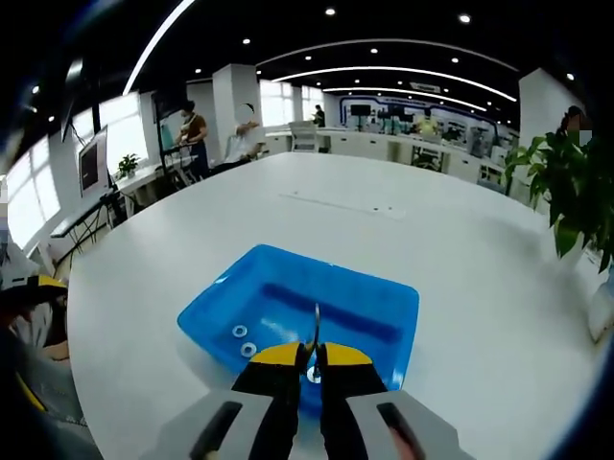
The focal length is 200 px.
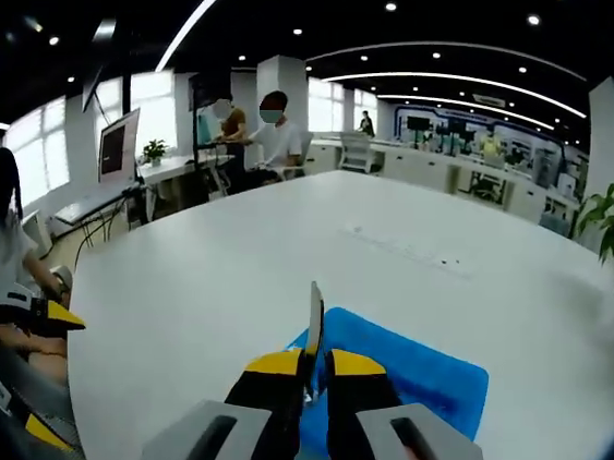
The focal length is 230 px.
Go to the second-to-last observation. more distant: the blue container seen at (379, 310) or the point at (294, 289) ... point at (294, 289)
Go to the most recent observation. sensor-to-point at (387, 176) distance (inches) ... 97.2
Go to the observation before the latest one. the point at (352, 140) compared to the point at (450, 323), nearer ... point at (450, 323)
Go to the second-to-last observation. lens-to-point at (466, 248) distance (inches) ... 10.9
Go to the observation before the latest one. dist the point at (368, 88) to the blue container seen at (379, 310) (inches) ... 243.5
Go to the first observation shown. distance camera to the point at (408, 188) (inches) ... 20.3
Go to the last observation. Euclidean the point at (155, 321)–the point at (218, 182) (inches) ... 79.1
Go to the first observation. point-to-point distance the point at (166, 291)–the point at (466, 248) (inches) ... 18.8
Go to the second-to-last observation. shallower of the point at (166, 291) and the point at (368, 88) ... point at (166, 291)
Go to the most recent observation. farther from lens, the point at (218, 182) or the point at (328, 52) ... point at (328, 52)
